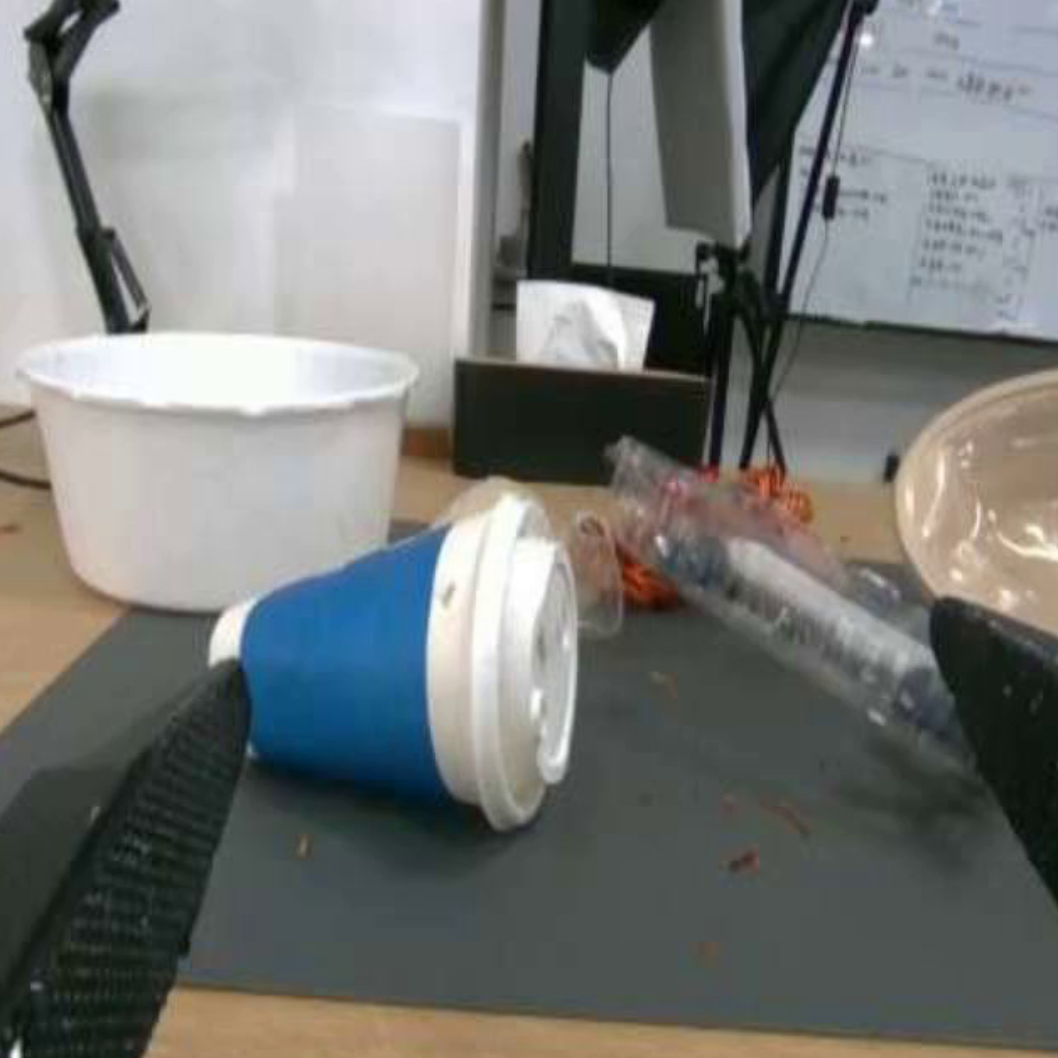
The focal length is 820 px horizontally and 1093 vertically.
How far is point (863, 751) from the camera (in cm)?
35.9
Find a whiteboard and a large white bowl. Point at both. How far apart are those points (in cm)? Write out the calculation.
Whiteboard: pixel (1048, 124), depth ≈ 239.4 cm
Large white bowl: pixel (221, 464), depth ≈ 40.2 cm
Gap across the image ≈ 197.5 cm
Depth gap = 239.4 - 40.2 = 199.2 cm
Total distance = √(gap across the image² + depth gap²) = √(197.5² + 199.2²) = 280.5 cm
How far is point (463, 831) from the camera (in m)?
0.29
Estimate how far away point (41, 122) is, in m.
0.76
